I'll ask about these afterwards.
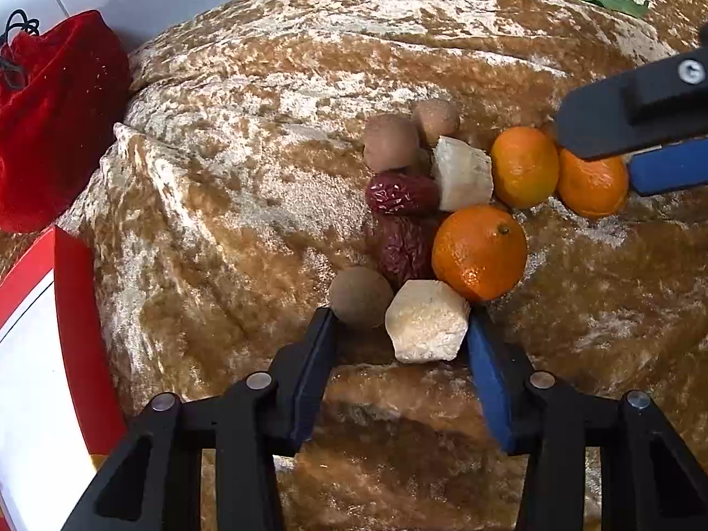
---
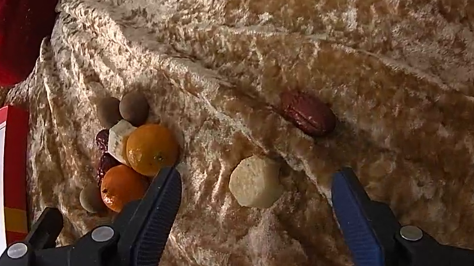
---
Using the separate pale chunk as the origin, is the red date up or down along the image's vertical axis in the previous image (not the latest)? up
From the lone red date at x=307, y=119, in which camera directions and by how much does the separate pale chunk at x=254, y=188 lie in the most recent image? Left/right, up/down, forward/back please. left 1.0 inches, then down 1.4 inches, then back 0.1 inches
